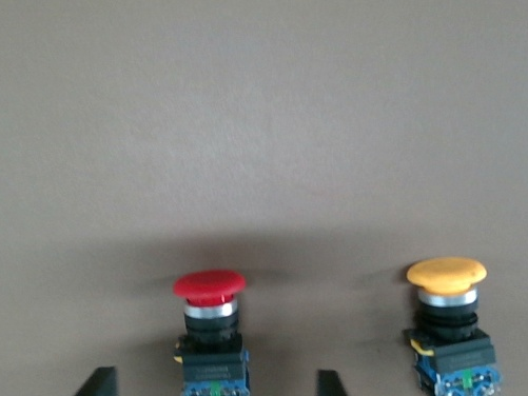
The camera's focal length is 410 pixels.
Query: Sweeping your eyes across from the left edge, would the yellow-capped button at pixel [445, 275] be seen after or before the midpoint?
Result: after
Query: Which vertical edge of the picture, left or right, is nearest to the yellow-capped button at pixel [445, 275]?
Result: right
